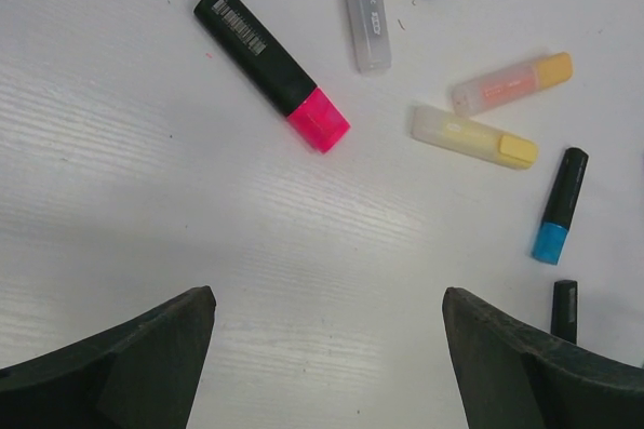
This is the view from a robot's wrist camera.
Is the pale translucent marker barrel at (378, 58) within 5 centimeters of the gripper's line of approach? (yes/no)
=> yes
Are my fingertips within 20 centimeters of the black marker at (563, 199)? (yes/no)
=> no
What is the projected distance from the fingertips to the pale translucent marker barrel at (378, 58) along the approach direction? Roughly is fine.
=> 18 centimeters
